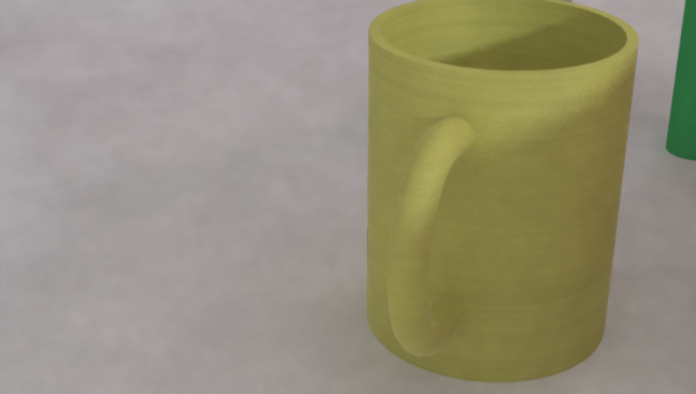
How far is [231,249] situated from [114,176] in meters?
0.078

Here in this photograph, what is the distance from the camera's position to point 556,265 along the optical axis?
0.962ft

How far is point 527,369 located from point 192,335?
99mm

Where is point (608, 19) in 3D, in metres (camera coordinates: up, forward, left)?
(0.050, 0.310, -0.073)

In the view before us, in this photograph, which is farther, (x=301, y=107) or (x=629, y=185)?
(x=301, y=107)

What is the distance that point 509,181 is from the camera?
0.917ft

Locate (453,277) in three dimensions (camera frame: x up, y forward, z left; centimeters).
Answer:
(-2.2, 29.5, -2.8)

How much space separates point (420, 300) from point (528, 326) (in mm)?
51

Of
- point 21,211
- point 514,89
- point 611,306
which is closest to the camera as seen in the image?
point 514,89

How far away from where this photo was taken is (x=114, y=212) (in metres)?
0.402

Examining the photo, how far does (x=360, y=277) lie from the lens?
1.179 ft

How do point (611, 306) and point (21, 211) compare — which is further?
point (21, 211)

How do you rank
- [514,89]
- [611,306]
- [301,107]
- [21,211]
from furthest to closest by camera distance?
[301,107], [21,211], [611,306], [514,89]

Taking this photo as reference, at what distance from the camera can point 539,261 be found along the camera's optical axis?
0.954ft

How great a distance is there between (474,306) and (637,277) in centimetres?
8.7

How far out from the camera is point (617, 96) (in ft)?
0.928

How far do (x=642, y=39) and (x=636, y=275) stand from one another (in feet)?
0.847

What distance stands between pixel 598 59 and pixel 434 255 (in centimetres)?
7.7

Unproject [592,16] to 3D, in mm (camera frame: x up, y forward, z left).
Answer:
(52, 316, -70)

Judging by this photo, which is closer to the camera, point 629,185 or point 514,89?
point 514,89

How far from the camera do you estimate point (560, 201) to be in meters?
0.285

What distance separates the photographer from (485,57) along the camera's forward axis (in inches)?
13.30

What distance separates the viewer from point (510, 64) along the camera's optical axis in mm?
338
